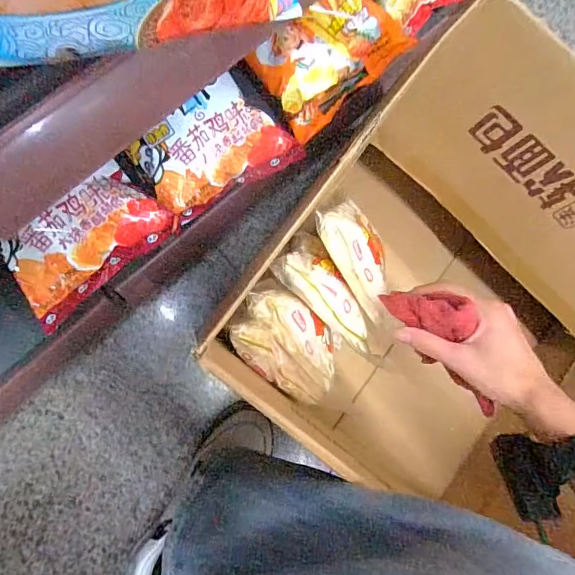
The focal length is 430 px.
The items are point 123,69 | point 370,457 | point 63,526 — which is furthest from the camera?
point 370,457

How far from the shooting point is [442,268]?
0.70 m

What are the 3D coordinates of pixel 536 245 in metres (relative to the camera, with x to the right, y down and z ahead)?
(0.316, -0.054, 0.552)

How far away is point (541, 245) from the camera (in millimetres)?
549

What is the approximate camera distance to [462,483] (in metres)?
0.69

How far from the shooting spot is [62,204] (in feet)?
1.29

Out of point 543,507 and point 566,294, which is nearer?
point 543,507

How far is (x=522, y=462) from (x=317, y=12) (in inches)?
18.64

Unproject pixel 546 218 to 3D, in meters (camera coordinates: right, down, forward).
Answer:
(0.310, -0.083, 0.521)

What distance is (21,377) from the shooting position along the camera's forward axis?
460 millimetres

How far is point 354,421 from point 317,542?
0.34 metres

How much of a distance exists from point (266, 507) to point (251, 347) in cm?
15.3

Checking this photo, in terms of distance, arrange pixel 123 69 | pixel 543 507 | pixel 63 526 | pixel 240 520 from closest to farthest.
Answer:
1. pixel 123 69
2. pixel 543 507
3. pixel 240 520
4. pixel 63 526

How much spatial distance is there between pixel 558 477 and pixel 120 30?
16.57 inches

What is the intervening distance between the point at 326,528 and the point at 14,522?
0.48 metres

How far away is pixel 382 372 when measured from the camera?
0.66 m

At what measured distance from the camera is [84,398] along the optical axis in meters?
0.59

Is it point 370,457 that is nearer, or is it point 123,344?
point 123,344

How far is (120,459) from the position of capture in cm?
59.3

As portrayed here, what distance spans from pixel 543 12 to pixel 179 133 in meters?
0.73

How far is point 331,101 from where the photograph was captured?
477mm

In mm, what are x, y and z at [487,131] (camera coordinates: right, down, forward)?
(223, -175, 482)

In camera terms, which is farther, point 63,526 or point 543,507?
point 63,526
